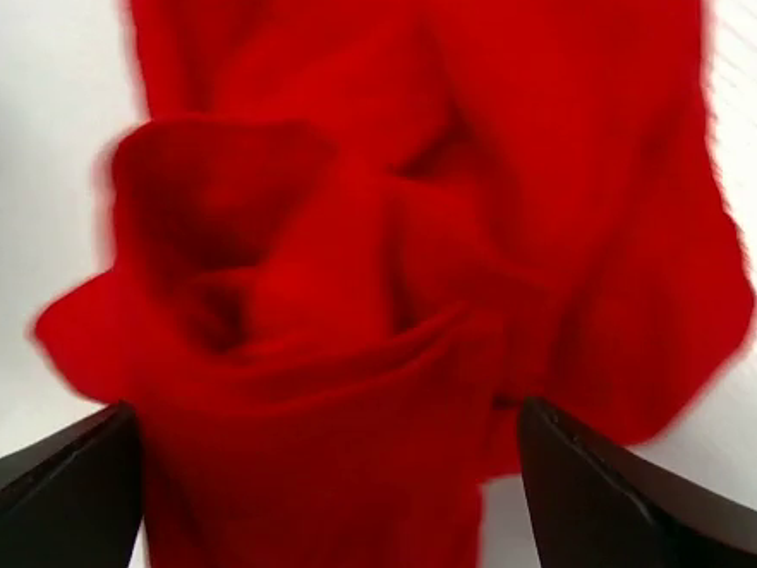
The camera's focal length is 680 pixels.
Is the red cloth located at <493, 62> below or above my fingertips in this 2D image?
above
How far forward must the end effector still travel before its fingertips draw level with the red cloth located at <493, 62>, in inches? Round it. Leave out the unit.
4
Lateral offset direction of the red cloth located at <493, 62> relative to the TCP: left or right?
right
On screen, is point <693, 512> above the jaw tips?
no
